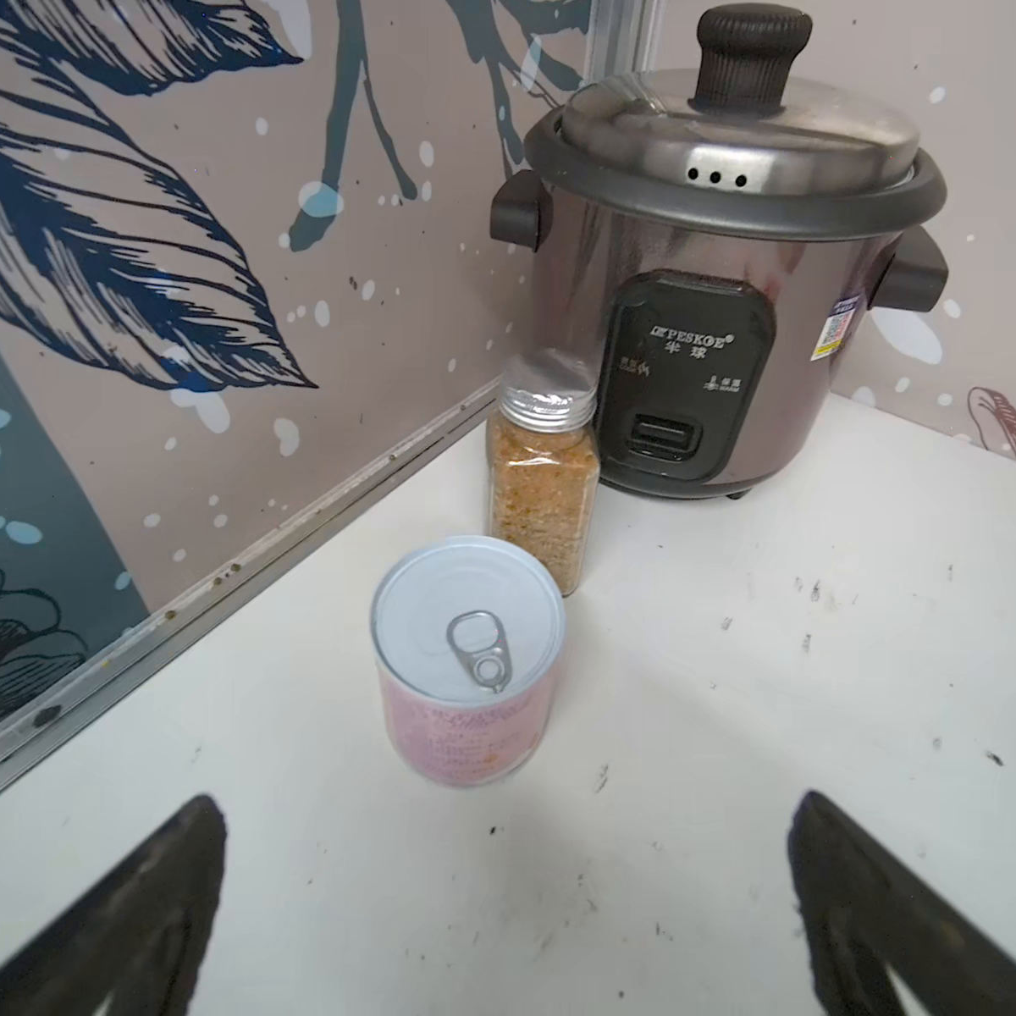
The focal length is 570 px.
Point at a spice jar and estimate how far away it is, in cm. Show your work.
Position in the image: (543, 442)
Edge pixels: (489, 474), (598, 471)
Size in the image = √((598 − 489)² + (474 − 471)²) = 109 px
Actual size ≈ 4.7 cm
Depth = focal length × actual size ÷ size in the image = 570 × 4.7 ÷ 109 = 24.6 cm
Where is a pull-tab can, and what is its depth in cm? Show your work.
Position in the image: (469, 622)
Edge pixels: (380, 674), (562, 646)
Size in the image = √((562 − 380)² + (674 − 646)²) = 184 px
Actual size ≈ 6.6 cm
Depth = focal length × actual size ÷ size in the image = 570 × 6.6 ÷ 184 = 20.4 cm
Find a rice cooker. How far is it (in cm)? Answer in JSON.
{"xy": [723, 199], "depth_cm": 22.7}
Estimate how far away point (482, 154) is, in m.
0.404
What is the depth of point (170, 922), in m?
0.081
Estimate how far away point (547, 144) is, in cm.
27.2
